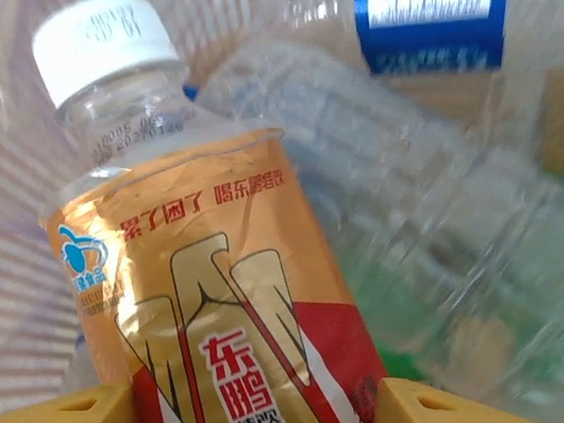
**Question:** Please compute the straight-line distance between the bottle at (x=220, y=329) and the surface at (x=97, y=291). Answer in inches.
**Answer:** About 1.0 inches

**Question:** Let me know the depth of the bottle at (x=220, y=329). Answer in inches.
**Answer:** About 3.5 inches

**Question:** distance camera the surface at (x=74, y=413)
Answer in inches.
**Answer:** About 2.9 inches

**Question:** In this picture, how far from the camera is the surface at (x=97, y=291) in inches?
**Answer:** About 3.6 inches

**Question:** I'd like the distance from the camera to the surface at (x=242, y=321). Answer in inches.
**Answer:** About 3.5 inches

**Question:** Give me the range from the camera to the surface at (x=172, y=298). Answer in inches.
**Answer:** About 3.5 inches

